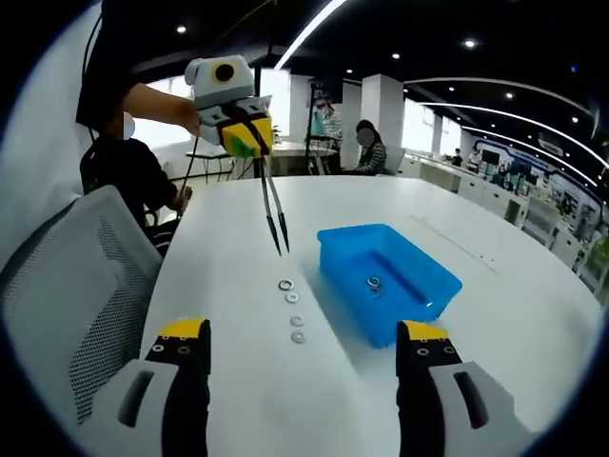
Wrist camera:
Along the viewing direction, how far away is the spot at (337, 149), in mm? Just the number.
2427
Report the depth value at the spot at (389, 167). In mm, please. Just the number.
2106
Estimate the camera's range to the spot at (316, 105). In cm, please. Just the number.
176.4
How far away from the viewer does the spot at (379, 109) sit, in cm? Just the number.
340.7
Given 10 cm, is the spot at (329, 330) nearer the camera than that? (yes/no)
no
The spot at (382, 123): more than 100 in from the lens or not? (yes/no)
yes
